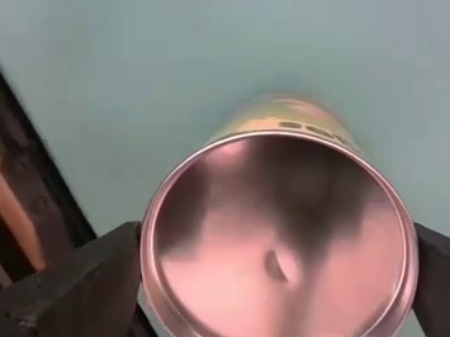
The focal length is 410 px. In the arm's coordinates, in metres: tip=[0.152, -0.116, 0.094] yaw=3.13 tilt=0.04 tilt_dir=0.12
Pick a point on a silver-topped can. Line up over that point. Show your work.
Silver-topped can: pixel (278, 254)
Spot straight below the gripper: (272, 240)
Offset right in the picture: about 0.002 m
Offset up in the picture: about -0.001 m
Picture right, in the arm's axes = (cos(yaw), sin(yaw)) = (cos(3.13), sin(3.13)) = (-1.000, 0.012)
Picture up, in the arm's axes = (-sin(yaw), cos(yaw)) = (-0.012, -1.000)
Move = offset right * picture right + offset up * picture up = 0.002 * (-1.000, 0.012) + (-0.001) * (-0.012, -1.000) = (-0.002, 0.001) m
Goal = tip + move = (0.152, -0.116) + (-0.002, 0.001) = (0.150, -0.115) m
Length of the move = sqrt((-0.002)^2 + 0.001^2) = 0.002 m
Lined up to begin with (within 0.02 m)? 0.002 < 0.02, so yes
